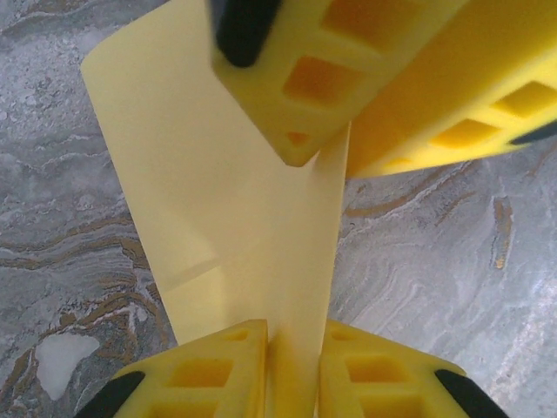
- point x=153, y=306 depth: 113 millimeters
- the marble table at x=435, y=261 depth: 109 millimeters
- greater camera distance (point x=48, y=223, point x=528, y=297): point x=48, y=223
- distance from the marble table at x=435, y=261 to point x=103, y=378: 113 millimeters
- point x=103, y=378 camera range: 108 millimeters
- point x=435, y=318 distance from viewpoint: 104 millimeters
